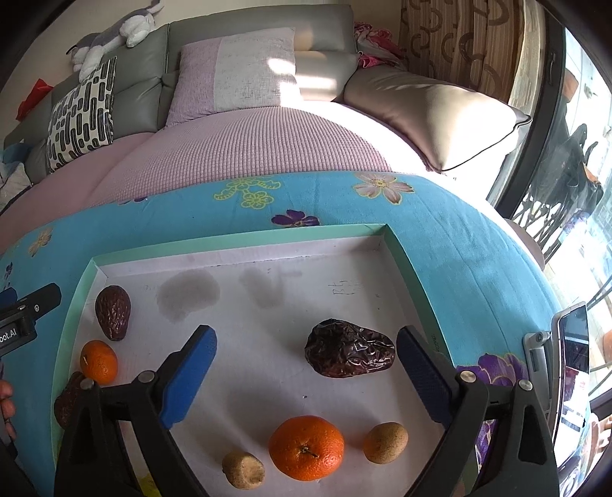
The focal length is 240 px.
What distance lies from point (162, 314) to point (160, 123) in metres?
0.885

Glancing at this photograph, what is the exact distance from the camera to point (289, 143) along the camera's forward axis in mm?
363

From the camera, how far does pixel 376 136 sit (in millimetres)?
395

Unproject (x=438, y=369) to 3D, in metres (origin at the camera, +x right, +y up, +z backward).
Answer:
(0.049, -0.039, -0.070)

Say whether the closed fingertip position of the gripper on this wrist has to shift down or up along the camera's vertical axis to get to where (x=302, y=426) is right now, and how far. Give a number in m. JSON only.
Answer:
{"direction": "down", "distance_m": 0.045}

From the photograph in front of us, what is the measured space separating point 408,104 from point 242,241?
50.0 centimetres

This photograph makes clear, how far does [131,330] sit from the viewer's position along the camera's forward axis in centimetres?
15.0

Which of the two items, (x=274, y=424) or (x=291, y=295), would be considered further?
(x=291, y=295)

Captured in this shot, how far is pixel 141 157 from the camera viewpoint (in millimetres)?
377

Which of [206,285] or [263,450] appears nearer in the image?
[263,450]

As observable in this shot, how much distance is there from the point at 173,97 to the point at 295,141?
1.625 feet

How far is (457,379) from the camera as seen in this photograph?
6.4 centimetres

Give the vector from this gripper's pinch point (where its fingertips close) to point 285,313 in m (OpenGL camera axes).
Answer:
(-0.015, -0.001, -0.039)

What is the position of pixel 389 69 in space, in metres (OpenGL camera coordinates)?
(0.296, 0.674, -0.569)

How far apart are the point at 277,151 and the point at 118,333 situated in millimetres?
335

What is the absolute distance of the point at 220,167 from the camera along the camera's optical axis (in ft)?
1.077

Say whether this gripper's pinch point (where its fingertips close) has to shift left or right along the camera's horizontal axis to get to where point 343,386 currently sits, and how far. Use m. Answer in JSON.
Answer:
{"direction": "right", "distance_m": 0.024}

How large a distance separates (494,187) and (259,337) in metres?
0.600

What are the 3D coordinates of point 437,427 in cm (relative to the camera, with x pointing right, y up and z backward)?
(8.9, -11.0, -10.9)

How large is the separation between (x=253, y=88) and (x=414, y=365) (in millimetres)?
686

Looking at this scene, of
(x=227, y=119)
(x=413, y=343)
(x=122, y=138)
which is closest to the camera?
(x=413, y=343)

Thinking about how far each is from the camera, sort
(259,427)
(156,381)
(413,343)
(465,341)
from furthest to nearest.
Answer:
(465,341) → (259,427) → (413,343) → (156,381)

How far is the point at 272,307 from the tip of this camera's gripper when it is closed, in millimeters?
49

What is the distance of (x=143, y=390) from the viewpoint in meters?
0.056

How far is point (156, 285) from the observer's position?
0.589ft

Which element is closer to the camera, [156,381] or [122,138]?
[156,381]

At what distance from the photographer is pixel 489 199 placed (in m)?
0.438
